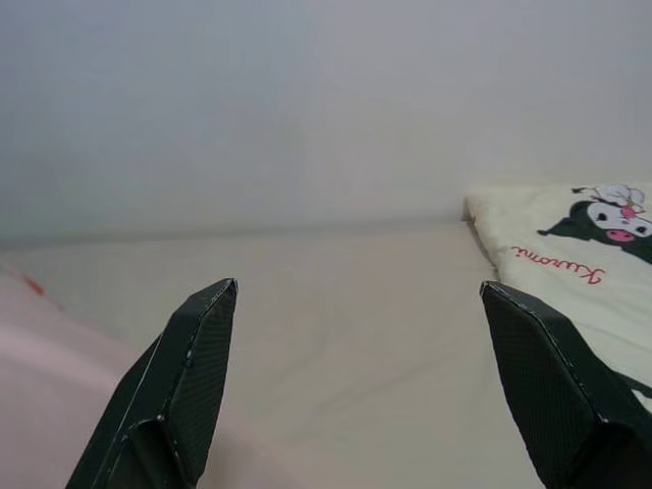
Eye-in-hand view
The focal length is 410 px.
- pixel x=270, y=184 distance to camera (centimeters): 91.9
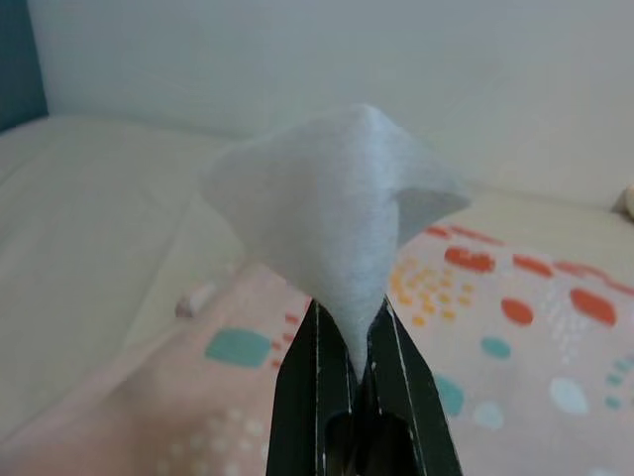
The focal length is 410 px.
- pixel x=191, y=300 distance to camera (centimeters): 43.5
